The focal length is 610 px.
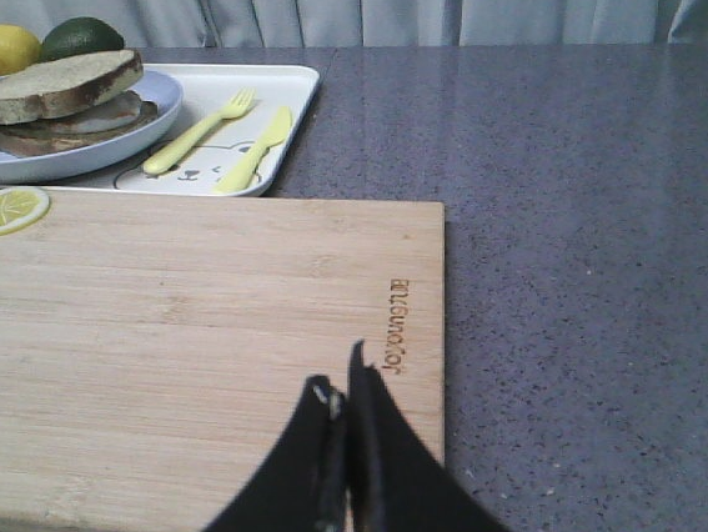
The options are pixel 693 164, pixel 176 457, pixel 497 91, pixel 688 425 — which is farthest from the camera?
pixel 497 91

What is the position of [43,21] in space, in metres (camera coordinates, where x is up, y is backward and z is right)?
(0.303, -0.751, -0.386)

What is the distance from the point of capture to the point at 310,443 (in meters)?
0.09

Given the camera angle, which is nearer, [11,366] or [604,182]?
[11,366]

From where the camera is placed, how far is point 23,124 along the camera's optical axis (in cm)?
46.7

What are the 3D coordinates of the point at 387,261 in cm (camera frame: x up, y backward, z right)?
(0.3, -35.5, 1.9)

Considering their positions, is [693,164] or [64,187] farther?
[693,164]

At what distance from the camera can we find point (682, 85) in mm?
592

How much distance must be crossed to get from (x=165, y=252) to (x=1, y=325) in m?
0.10

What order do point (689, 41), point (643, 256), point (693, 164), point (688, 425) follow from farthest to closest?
point (689, 41) → point (693, 164) → point (643, 256) → point (688, 425)

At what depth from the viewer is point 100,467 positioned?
0.829 ft

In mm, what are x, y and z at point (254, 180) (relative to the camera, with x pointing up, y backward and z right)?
(64, -458, -75)

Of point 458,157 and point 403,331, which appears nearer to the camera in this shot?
point 403,331

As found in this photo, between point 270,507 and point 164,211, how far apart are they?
0.36 m

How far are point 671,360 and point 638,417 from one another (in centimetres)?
4.5

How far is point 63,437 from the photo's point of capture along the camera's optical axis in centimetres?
26.5

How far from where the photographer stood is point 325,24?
0.71 meters

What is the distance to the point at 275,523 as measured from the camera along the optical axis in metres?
0.07

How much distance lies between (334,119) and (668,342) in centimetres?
34.3

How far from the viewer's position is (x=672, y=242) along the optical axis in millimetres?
392

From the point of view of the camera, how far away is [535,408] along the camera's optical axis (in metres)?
0.29

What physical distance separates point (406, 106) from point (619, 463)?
0.39 m

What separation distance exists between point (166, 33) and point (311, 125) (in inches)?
12.49
